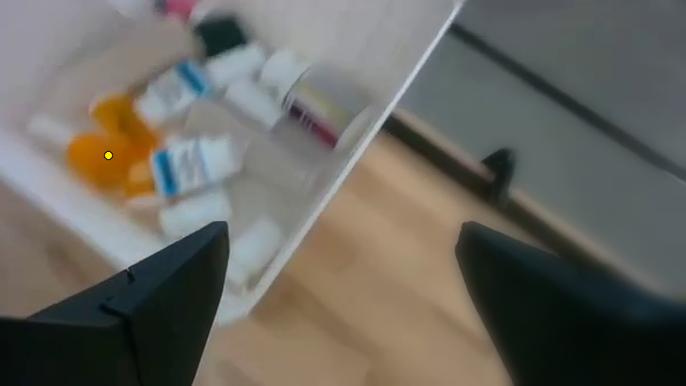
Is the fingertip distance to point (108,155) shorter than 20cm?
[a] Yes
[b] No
b
